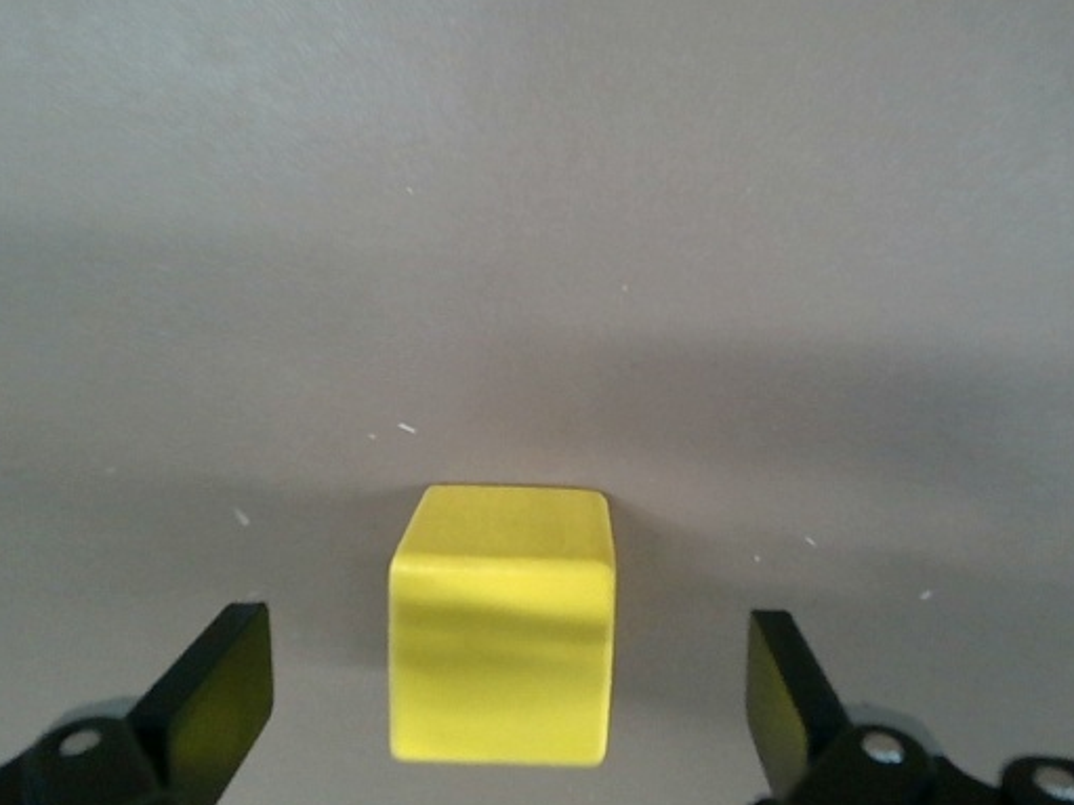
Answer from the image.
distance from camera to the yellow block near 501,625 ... 177mm
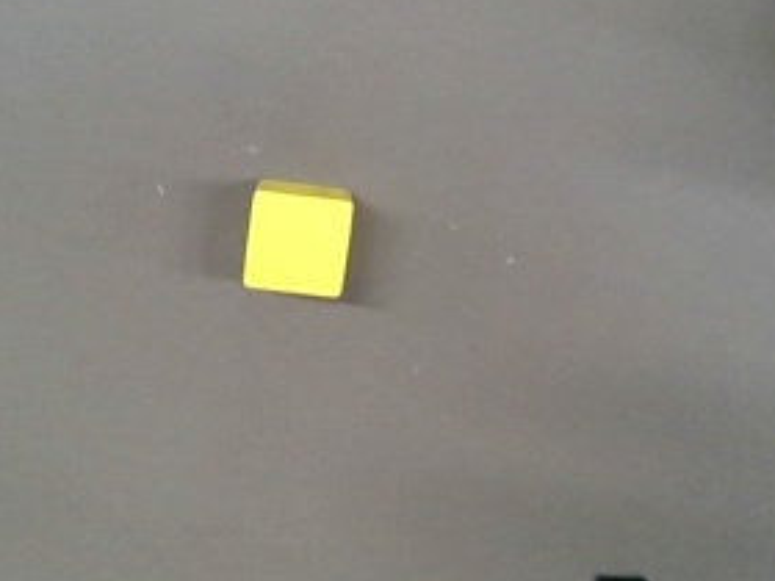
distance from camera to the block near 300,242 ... 529mm
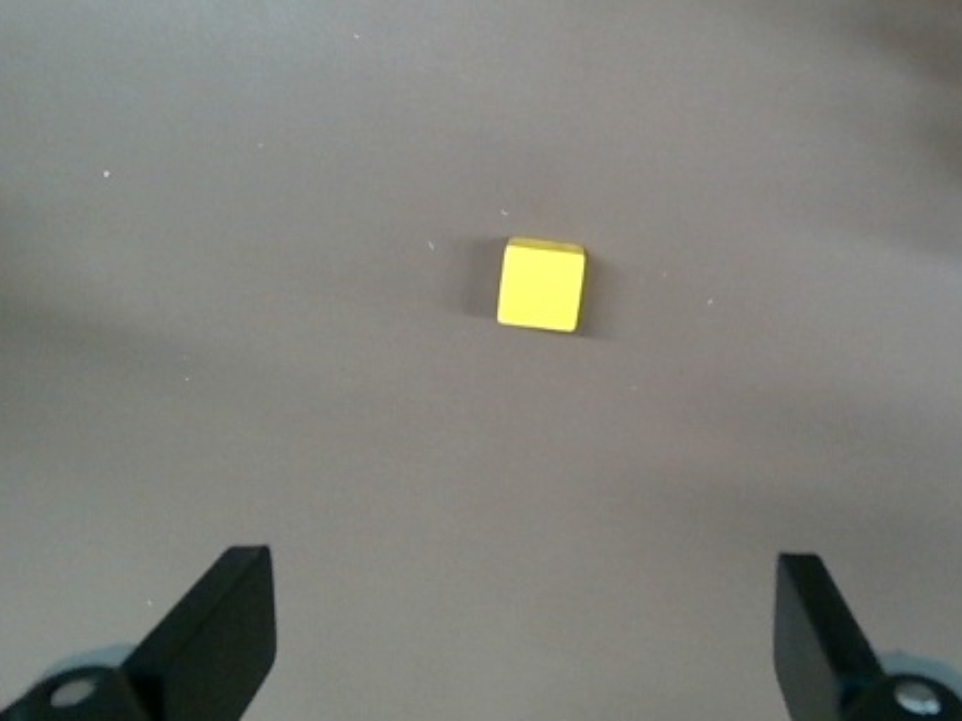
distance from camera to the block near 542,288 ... 529mm
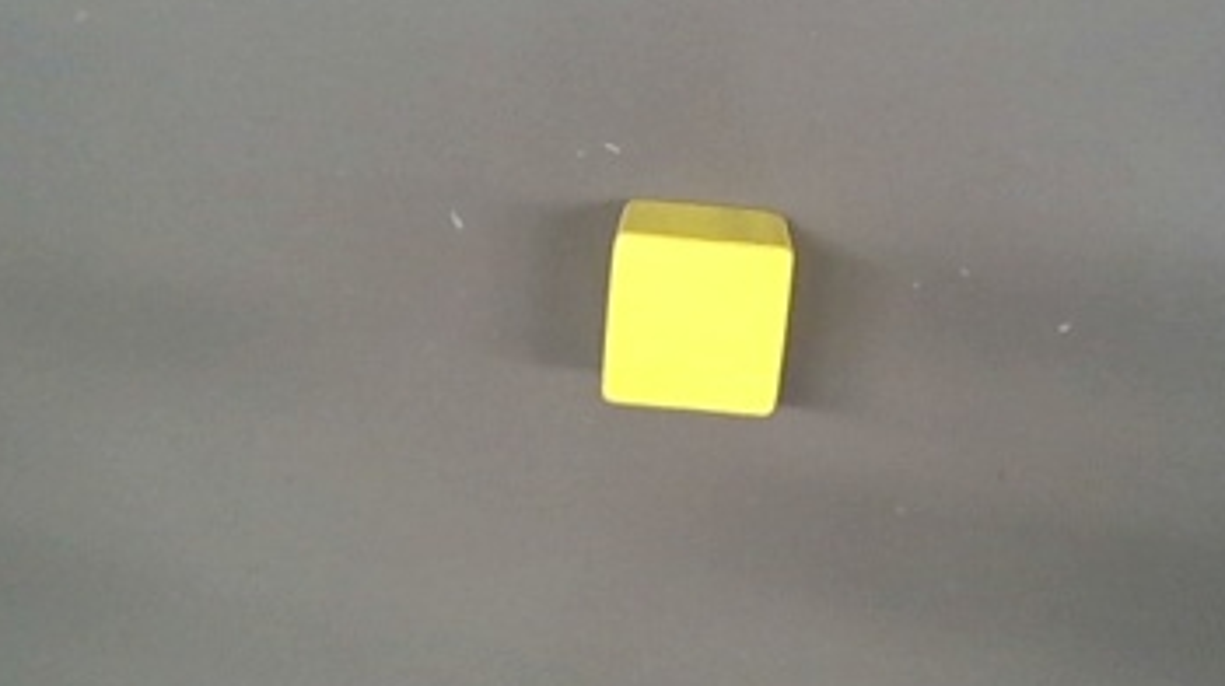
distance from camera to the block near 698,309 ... 375mm
